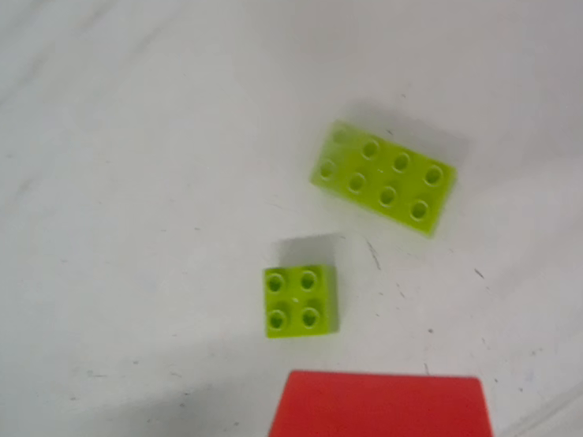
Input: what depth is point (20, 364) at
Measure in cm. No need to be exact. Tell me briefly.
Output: Maybe 33 centimeters.
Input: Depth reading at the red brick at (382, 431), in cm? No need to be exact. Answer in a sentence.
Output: It's about 8 centimeters away.
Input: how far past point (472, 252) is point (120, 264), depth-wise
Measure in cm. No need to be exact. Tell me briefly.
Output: 7 centimeters, approximately.
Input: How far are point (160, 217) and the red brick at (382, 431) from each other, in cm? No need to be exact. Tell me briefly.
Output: Looks like 25 centimeters.
